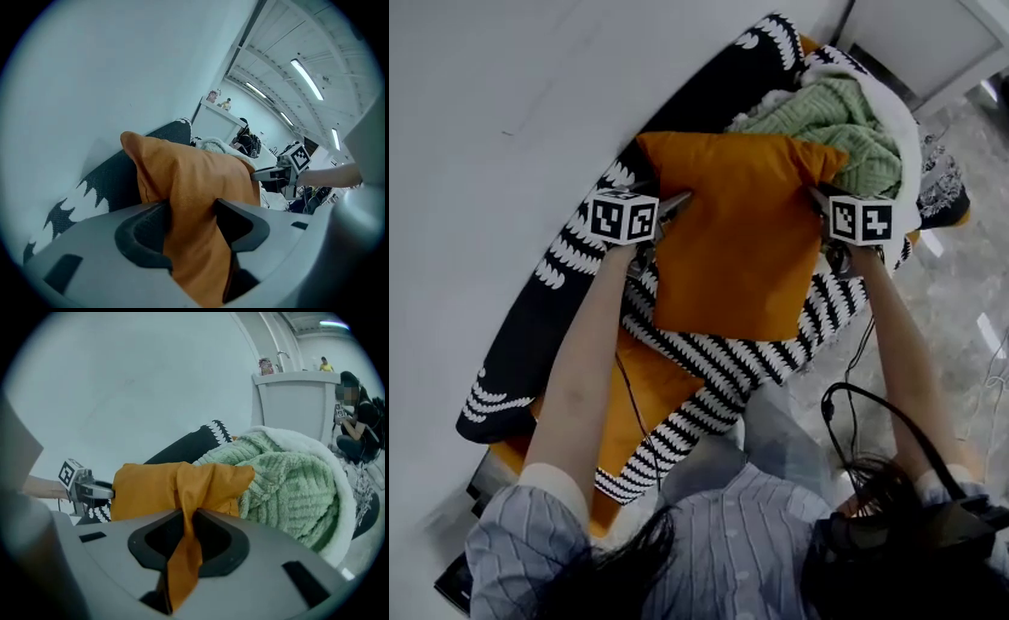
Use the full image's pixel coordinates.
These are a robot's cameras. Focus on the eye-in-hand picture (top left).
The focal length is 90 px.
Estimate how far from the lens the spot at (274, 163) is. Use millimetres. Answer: Close to 2209 mm.
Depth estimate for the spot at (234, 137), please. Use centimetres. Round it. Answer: 92 cm.
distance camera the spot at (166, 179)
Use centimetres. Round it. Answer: 9 cm from the camera.
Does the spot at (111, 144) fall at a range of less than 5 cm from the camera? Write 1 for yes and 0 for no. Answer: 0
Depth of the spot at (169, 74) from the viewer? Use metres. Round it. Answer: It's about 0.16 m away.
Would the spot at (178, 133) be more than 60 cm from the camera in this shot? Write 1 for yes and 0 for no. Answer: 0
